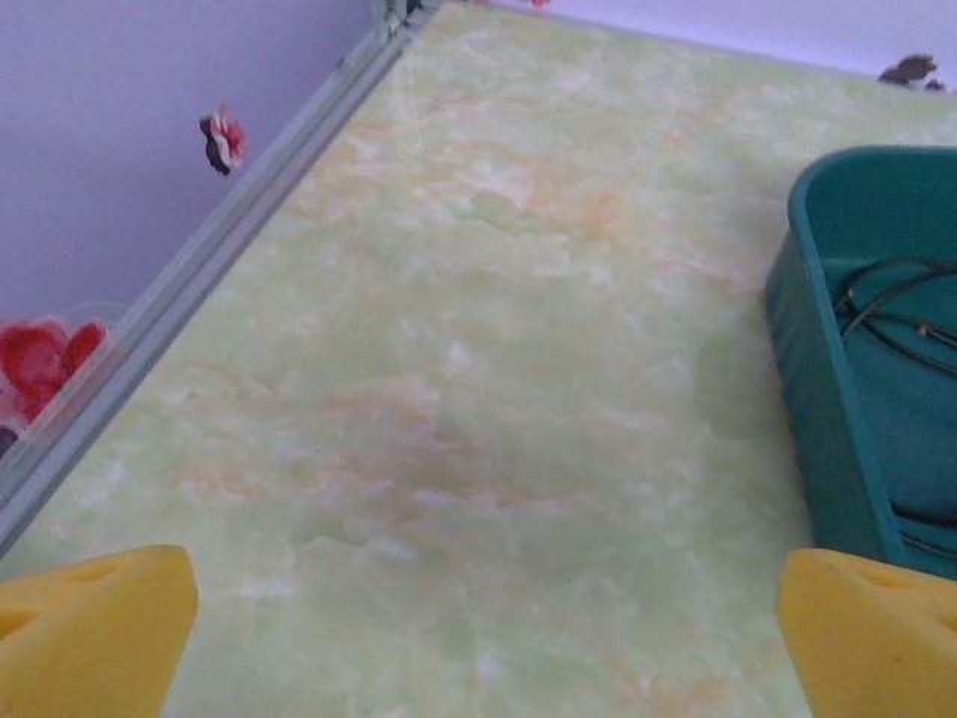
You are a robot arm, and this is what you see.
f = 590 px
What distance separates the teal bin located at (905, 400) from the camera? Answer in centimeters. A rough figure will do.
26
am i left of the teal bin
Yep.
